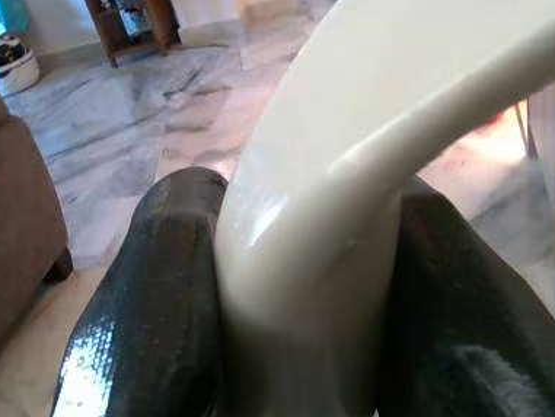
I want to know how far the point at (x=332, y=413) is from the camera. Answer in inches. 3
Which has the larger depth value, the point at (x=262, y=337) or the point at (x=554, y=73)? point at (x=554, y=73)
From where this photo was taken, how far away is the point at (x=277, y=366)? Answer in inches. 3
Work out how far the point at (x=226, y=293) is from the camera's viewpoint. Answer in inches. 3
